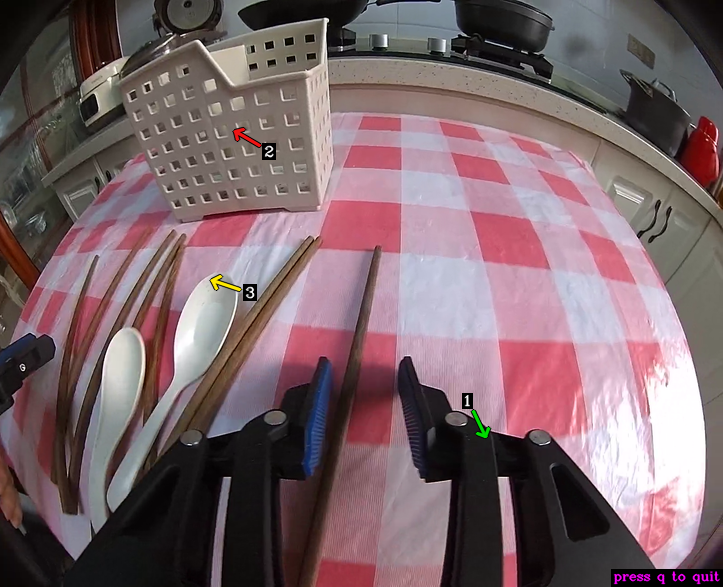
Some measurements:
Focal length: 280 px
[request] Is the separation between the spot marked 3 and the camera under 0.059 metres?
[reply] no
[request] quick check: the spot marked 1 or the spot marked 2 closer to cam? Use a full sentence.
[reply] Weighing the spot marked 1 against the spot marked 2 for camera distance, the nearer is the spot marked 1.
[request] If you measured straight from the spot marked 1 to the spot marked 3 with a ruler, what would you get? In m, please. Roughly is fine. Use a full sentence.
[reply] Between the spot marked 1 and the spot marked 3, the distance is 0.15 metres.
